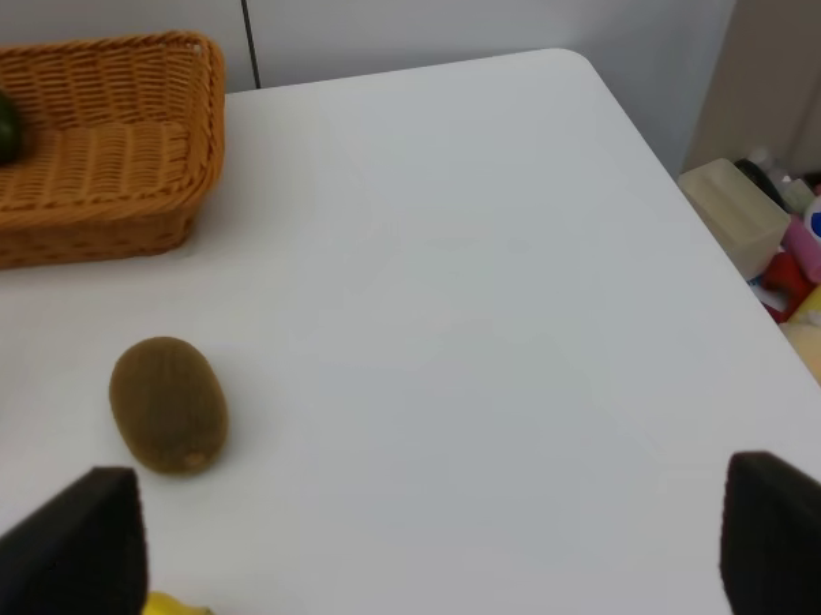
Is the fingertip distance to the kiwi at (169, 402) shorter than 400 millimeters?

yes

